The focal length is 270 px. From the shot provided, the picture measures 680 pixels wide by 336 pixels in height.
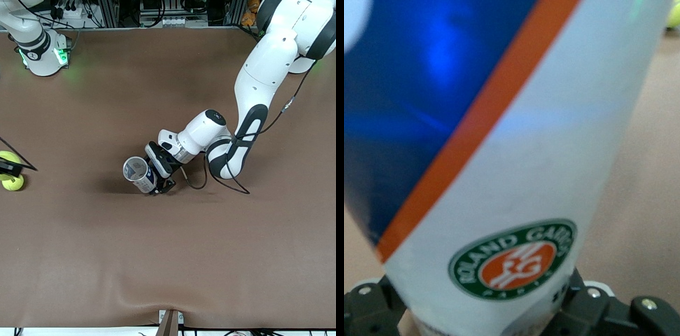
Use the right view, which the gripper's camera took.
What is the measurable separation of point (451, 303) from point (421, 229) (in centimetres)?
3.2

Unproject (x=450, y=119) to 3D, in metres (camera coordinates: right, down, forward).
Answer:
(-0.011, -0.009, 0.050)

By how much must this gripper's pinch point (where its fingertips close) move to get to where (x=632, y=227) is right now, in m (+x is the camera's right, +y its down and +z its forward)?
(0.103, -0.021, 0.036)

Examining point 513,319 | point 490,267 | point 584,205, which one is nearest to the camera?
point 490,267

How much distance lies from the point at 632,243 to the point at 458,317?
14.6cm

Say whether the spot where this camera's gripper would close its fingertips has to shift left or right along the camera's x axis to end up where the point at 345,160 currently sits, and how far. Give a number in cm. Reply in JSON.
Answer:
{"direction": "left", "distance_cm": 2.2}

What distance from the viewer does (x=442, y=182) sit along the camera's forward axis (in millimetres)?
53

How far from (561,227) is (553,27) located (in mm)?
52

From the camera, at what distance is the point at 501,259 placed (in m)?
0.070

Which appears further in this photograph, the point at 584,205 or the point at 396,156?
the point at 584,205

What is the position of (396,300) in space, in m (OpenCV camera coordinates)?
(-0.052, 0.059, 0.119)

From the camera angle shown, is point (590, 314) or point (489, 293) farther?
point (590, 314)

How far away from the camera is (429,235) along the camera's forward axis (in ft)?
0.205

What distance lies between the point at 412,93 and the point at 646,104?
302mm

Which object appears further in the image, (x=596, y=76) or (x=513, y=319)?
(x=513, y=319)

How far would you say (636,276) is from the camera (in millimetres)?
176

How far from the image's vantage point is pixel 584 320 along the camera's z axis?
90mm

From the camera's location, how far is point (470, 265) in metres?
0.070

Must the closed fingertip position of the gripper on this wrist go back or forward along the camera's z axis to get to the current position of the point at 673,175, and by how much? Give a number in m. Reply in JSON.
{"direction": "forward", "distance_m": 0.068}

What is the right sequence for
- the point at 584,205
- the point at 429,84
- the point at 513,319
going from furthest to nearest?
the point at 584,205 > the point at 513,319 > the point at 429,84

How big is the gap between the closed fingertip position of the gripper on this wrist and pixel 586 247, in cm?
7.1

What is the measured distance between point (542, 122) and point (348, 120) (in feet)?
0.122

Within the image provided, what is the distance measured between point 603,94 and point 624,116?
0.752 ft

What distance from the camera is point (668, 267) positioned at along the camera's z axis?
0.592 ft

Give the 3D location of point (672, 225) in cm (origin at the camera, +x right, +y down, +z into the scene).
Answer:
(11.8, 4.2, 20.1)

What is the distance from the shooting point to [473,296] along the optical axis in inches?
3.01

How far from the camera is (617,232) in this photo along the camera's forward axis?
196mm
